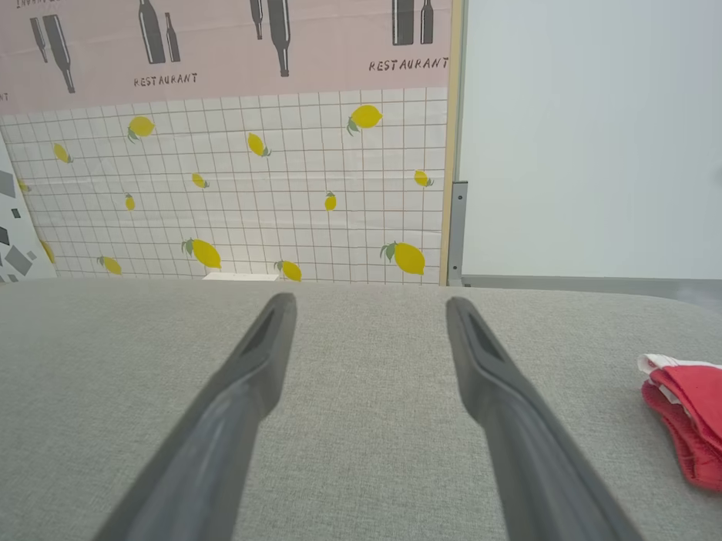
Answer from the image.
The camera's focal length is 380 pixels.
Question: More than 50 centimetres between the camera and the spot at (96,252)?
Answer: Yes.

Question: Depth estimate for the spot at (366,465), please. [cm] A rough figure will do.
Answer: Around 26 centimetres.

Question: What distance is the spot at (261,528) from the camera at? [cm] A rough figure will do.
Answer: Around 22 centimetres.

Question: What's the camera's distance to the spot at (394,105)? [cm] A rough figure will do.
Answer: Around 87 centimetres.

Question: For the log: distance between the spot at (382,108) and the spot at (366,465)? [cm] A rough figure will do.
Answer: Around 80 centimetres.

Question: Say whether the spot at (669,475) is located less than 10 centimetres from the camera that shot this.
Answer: No.

